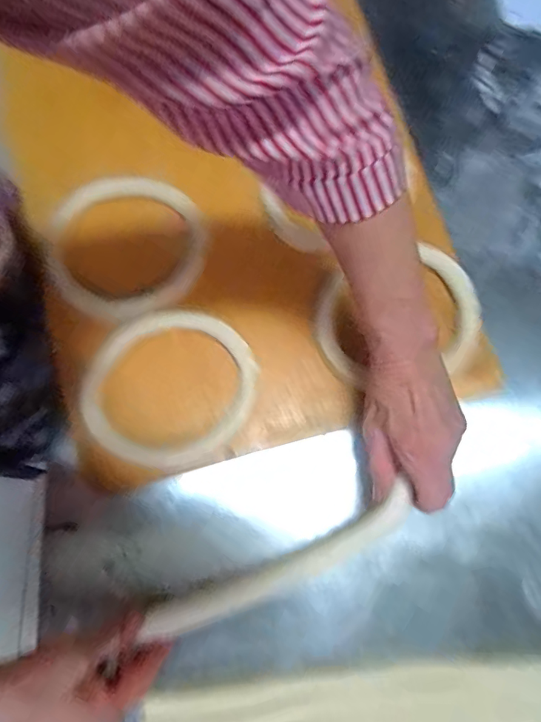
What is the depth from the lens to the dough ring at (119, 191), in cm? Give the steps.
Edge pixels: (44, 248), (206, 248)
Physical size parallel to the image plane ≈ 17.0 cm
Size in the image = 206 − 44 = 162 px
Focal length ≈ 480 px
Distance from the camera = focal length × physical size / size in the image = 480 × 17.0 / 162 = 50.4 cm
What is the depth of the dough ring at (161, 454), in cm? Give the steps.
Edge pixels: (78, 393), (256, 393)
Physical size parallel to the image plane ≈ 17.5 cm
Size in the image = 256 − 78 = 178 px
Distance from the camera = focal length × physical size / size in the image = 480 × 17.5 / 178 = 47.2 cm
